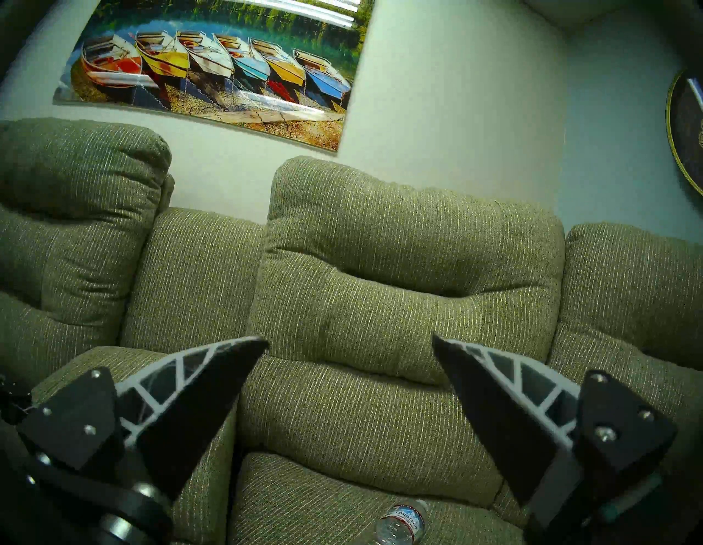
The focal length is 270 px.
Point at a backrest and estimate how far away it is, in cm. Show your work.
Position in the image: (372, 265)
Endpoints: (364, 484), (428, 189)
Apparent size = √((428 - 364)² + (484 - 189)²) = 302 px
Real size ≈ 63.1 cm
Distance from the camera = focal length · real size / apparent size = 270 · 63.1 / 302 = 56.4 cm
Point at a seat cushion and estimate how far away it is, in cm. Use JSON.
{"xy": [286, 504], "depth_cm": 38.2}
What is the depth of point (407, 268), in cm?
58.6
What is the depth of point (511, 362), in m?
0.08
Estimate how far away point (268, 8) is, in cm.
82.4
